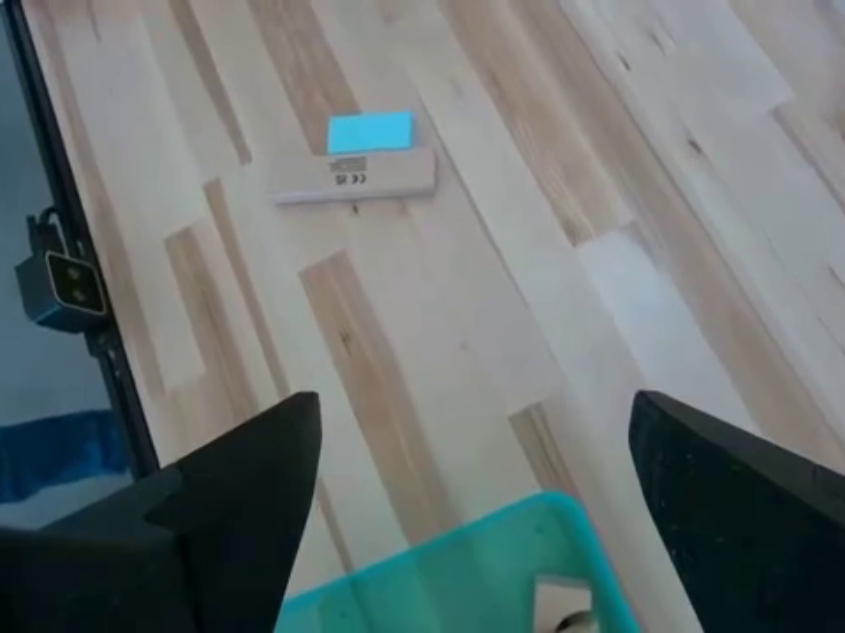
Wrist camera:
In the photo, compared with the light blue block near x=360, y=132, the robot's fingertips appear lower.
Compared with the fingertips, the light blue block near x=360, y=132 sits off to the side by 6 centimetres to the left.
